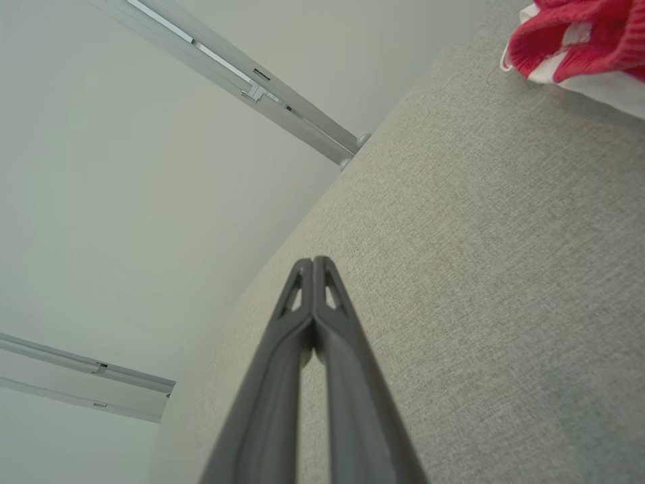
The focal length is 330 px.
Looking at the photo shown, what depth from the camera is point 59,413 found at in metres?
0.836

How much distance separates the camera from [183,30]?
1.739ft

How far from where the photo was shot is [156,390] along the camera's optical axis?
3.452 ft

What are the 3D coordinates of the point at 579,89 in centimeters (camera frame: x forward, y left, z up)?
(17.9, -13.7, 8.1)

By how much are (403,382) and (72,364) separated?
112.4cm

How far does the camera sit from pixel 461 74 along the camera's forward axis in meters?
0.291

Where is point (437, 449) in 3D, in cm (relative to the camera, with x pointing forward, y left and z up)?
(16.5, -5.7, -10.2)

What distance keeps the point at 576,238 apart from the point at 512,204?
0.041m

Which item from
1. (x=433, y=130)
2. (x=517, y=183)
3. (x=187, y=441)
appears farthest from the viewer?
(x=187, y=441)

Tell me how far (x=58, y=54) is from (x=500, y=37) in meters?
0.655

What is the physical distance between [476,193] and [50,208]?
81.2 cm

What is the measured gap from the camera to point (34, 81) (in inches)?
20.77

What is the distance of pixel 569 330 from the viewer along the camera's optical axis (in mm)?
144

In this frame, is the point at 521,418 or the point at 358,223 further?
the point at 358,223

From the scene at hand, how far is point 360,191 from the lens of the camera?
0.340 meters

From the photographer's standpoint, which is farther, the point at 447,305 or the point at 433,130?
the point at 433,130

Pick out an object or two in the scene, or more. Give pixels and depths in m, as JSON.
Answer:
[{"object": "garment", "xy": [625, 39], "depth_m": 0.105}]

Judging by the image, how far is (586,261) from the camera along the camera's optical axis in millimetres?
150
